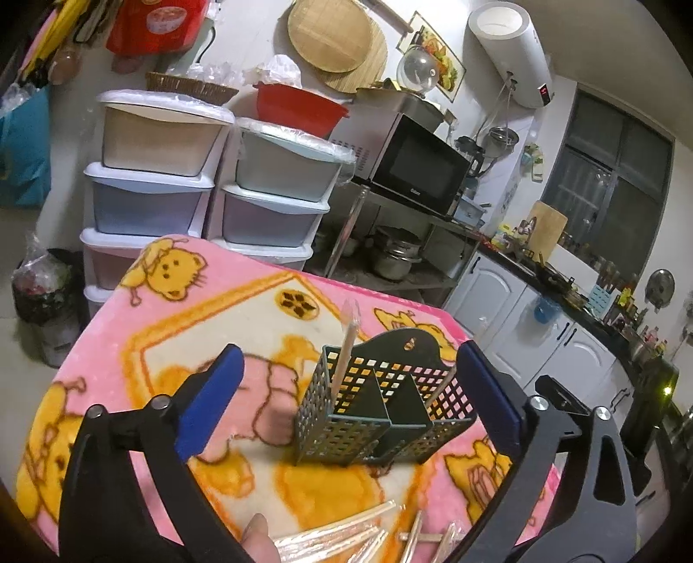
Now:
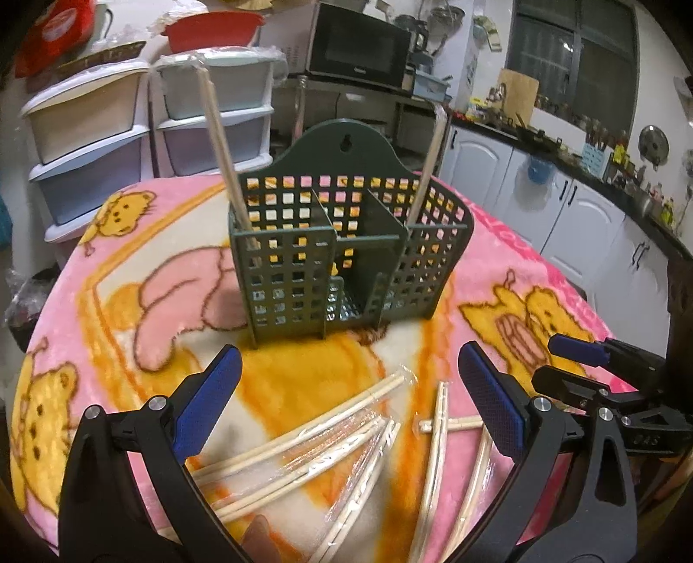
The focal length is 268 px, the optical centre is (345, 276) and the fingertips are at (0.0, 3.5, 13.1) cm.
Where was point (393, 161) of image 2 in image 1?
[436, 355]
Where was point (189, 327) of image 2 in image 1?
[241, 433]
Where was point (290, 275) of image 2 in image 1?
[347, 436]
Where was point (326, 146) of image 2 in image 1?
[396, 343]
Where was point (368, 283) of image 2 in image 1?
[392, 443]
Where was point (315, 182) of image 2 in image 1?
[377, 364]
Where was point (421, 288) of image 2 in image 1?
[424, 447]
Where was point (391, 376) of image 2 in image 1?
[387, 502]
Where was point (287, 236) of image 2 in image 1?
[359, 420]
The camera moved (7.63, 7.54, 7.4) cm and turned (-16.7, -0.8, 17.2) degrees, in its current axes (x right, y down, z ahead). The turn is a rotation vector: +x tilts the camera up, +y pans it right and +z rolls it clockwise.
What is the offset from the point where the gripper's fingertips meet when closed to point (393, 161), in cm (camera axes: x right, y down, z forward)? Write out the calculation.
In image 1: (436, 355)
Lens distortion: too large to triangulate
Depth by eye ≈ 21.8 cm
Right of the camera ≈ 4.2 cm
Down from the camera ≈ -10.1 cm
From the fingertips = (right, down, depth) - fingertips = (4.2, -10.1, 21.8) - (0.0, 3.5, 13.1) = (4.2, -13.6, 8.7) cm
Between the fingers? no
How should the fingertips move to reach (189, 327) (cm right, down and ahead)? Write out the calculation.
In image 1: (241, 433)
Lens distortion: too large to triangulate
Depth by eye ≈ 20.9 cm
Right of the camera ≈ -14.2 cm
Down from the camera ≈ 4.6 cm
From the fingertips = (right, down, depth) - fingertips = (-14.2, 4.6, 20.9) - (0.0, 3.5, 13.1) = (-14.2, 1.1, 7.8) cm
Between the fingers? no
